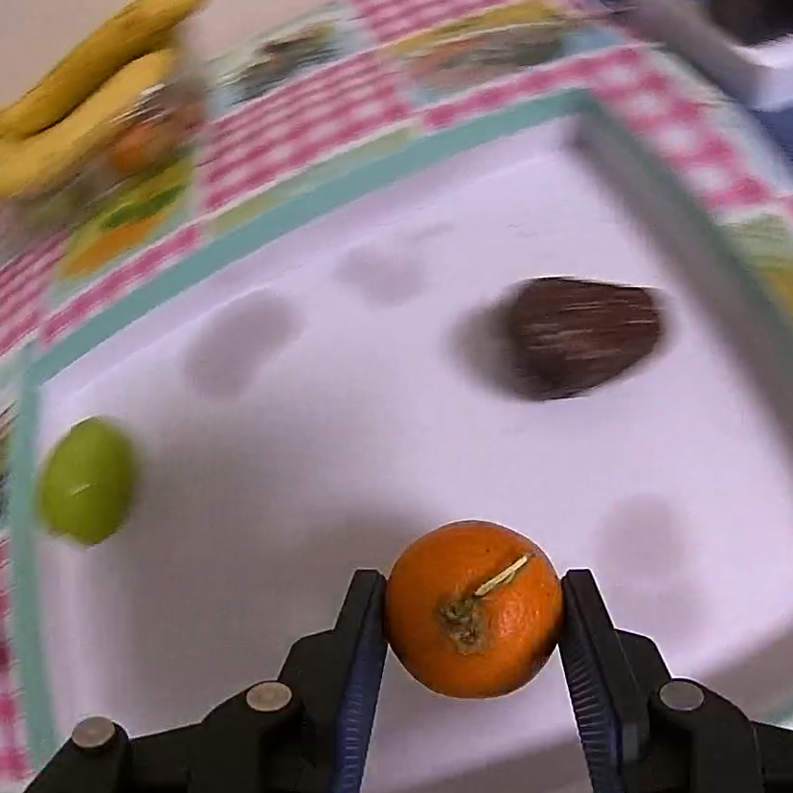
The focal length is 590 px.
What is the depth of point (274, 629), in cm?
17.8
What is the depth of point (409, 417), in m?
0.20
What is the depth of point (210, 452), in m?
0.21
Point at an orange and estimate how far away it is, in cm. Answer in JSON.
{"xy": [471, 597], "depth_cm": 10.0}
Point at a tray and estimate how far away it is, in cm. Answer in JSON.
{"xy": [317, 406], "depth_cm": 20.9}
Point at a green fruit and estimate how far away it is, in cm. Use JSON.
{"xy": [88, 471], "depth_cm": 18.5}
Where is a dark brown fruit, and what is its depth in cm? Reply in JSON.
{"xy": [577, 333], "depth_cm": 16.4}
